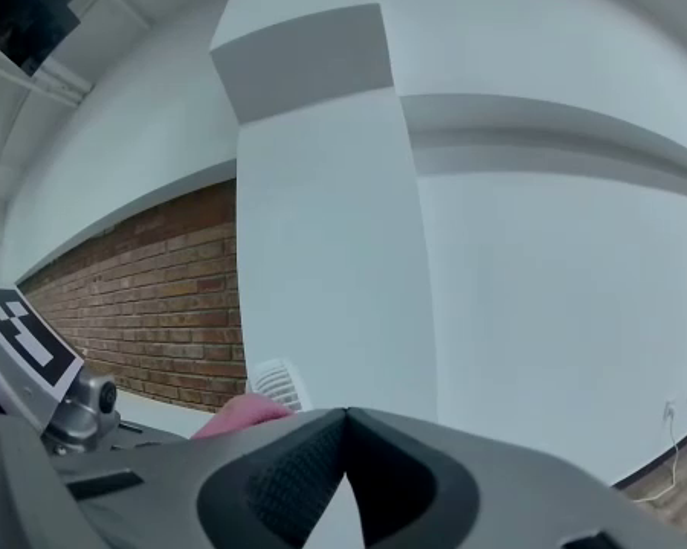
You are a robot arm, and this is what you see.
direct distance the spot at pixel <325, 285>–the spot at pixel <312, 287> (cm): 2.8
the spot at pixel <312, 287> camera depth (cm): 45.2
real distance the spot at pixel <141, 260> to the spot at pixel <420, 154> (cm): 112.3
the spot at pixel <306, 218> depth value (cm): 46.7
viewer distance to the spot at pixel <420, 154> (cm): 61.7
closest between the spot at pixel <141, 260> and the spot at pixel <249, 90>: spot at pixel <249, 90>
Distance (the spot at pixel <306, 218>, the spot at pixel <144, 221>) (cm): 84.9
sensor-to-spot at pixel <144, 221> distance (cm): 79.8
